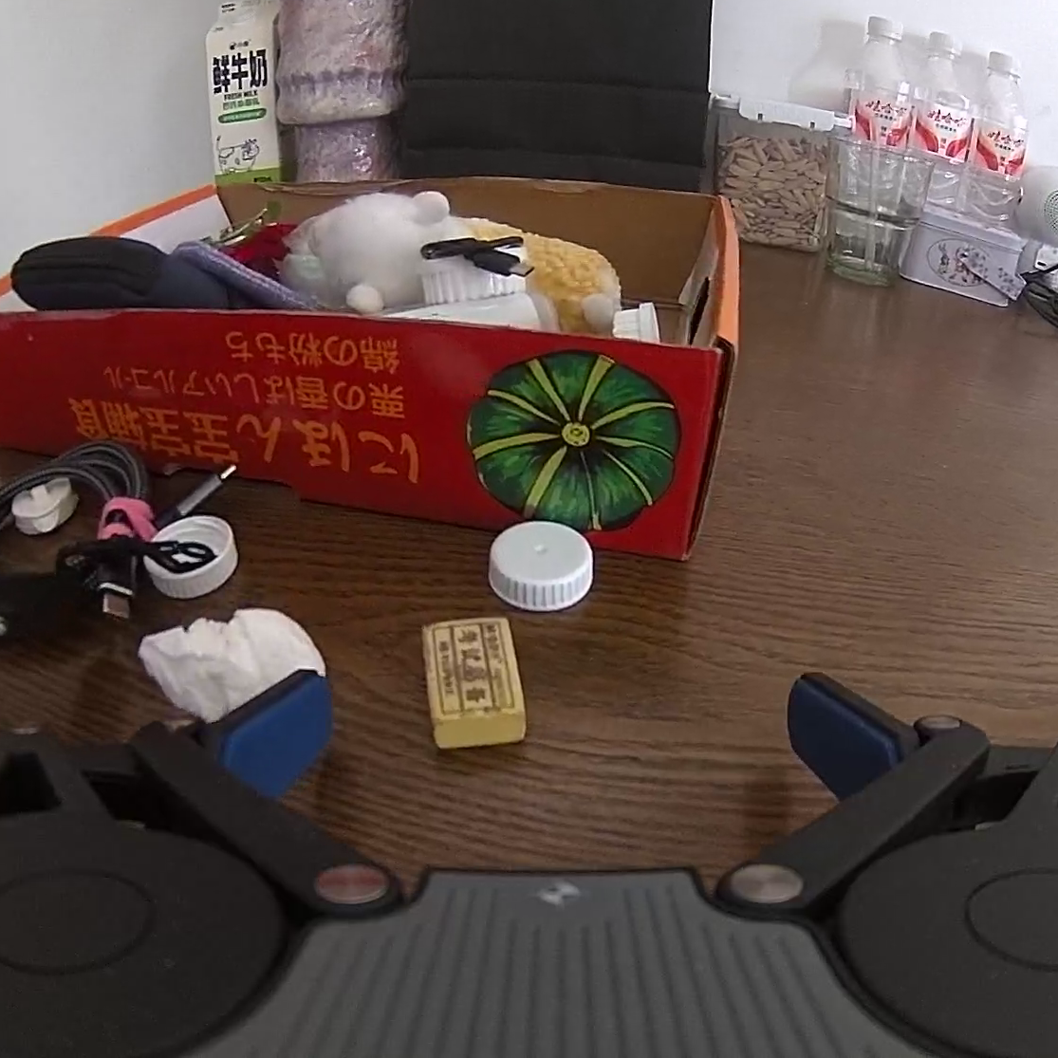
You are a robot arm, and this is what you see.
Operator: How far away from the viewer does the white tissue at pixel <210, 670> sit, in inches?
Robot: Maybe 5.6 inches.
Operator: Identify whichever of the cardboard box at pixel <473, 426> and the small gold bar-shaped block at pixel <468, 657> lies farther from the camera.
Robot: I think the cardboard box.
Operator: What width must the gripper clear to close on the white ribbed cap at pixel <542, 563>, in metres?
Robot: 0.029 metres wide.
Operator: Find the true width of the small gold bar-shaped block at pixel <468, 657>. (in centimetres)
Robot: About 2.1 centimetres across.
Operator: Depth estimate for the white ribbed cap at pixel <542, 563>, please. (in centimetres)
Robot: The camera is 19.8 centimetres from the white ribbed cap at pixel <542, 563>.
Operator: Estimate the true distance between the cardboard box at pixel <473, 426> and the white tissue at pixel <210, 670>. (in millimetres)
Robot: Looks like 98 millimetres.
